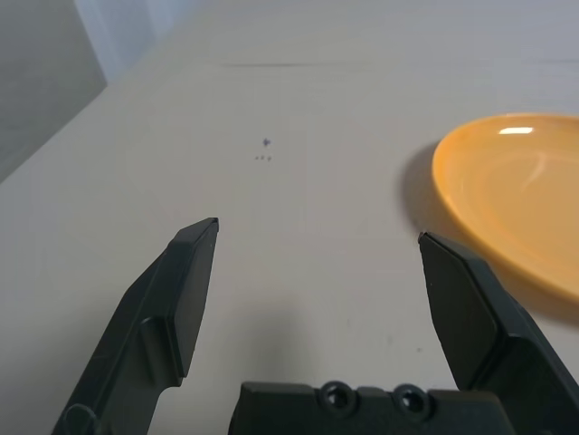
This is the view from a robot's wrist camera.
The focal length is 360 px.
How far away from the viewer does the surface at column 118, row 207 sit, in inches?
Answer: 11.9 in
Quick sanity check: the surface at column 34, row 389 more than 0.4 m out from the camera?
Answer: no
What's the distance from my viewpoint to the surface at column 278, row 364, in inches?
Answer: 7.8 in
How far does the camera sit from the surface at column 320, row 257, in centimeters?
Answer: 25.0 cm
